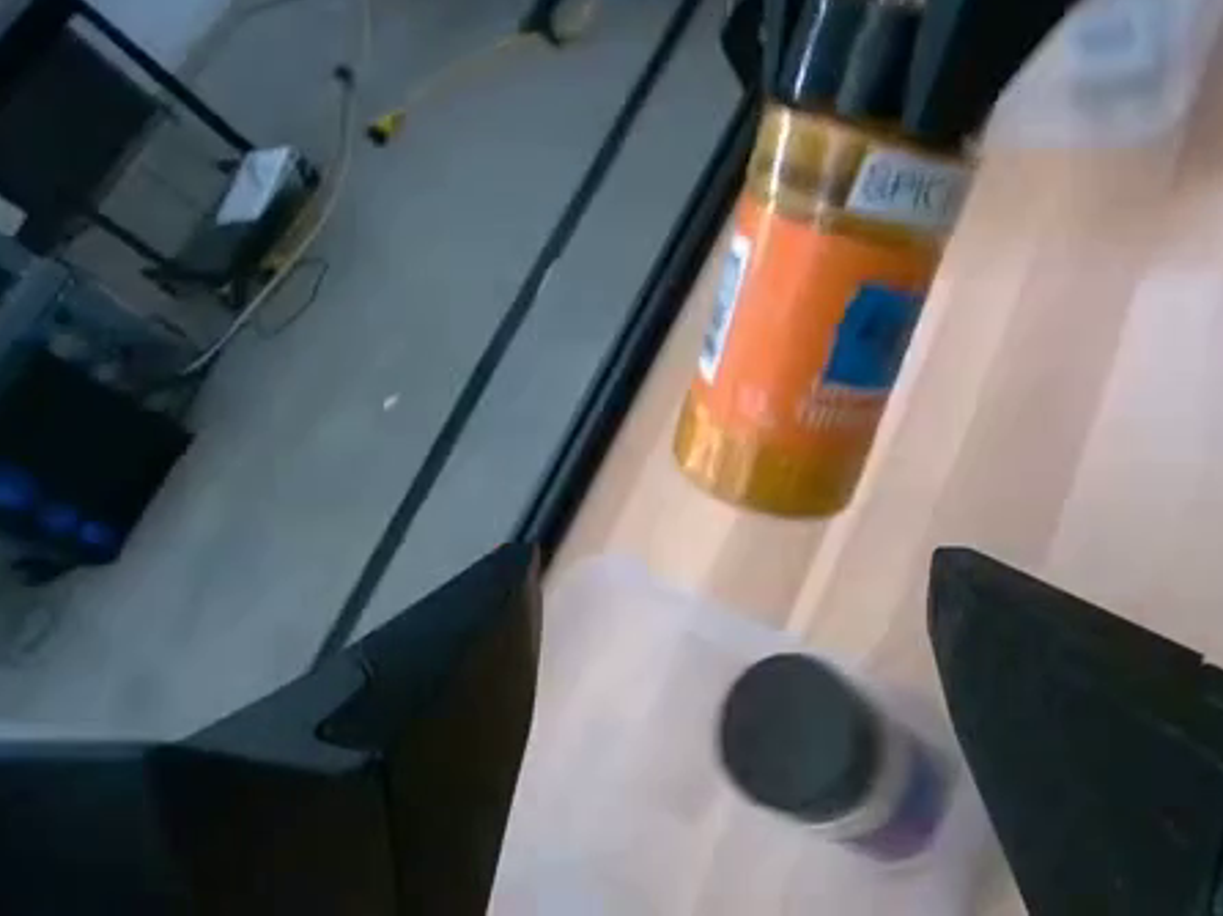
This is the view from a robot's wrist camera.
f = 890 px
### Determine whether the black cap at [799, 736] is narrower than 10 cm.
Yes

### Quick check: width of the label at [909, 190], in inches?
0.5 in

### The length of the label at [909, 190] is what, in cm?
2.2 cm

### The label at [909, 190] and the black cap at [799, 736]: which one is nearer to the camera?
The label

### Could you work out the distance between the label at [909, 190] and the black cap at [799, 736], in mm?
159 mm

